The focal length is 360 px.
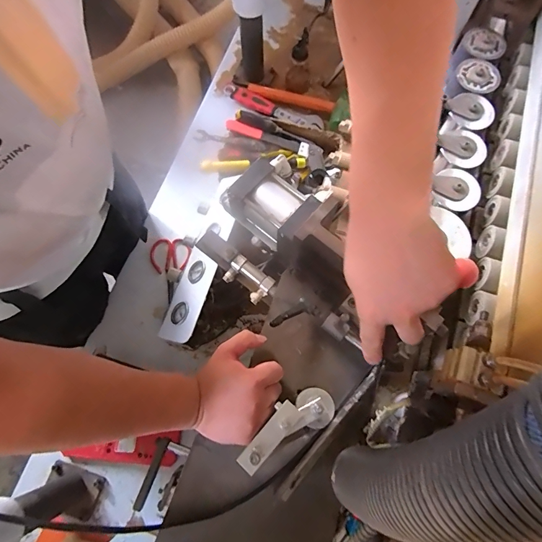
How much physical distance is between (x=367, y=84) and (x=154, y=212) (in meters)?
0.705

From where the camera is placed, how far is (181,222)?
2.887 feet

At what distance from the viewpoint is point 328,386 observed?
48.7cm

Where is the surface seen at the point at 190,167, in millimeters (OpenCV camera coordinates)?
(-196, -253, 879)

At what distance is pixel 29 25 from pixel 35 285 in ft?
1.351

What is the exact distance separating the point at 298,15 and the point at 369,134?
3.577 ft

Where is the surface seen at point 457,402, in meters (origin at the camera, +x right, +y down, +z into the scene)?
(0.175, 0.124, 0.338)

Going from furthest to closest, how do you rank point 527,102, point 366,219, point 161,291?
point 161,291 → point 527,102 → point 366,219

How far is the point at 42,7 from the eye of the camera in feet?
0.726

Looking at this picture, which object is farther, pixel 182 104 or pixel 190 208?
pixel 182 104

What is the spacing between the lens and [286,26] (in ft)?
3.630

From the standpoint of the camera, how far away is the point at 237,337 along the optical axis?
47.6 cm

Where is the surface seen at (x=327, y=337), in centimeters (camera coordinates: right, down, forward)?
(8.0, 9.3, 50.9)

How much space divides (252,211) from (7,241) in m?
0.302

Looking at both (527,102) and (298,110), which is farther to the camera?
(298,110)

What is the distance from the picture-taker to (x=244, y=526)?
18.05 inches

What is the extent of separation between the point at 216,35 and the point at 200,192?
1.299 m

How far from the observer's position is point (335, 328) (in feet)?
1.572

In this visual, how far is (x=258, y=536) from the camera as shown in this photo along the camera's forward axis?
1.489 feet

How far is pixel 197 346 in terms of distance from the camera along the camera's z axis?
783 mm

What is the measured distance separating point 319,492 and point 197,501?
0.508 ft

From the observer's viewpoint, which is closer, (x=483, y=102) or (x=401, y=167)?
(x=401, y=167)

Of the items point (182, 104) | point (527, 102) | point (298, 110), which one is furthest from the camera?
point (182, 104)
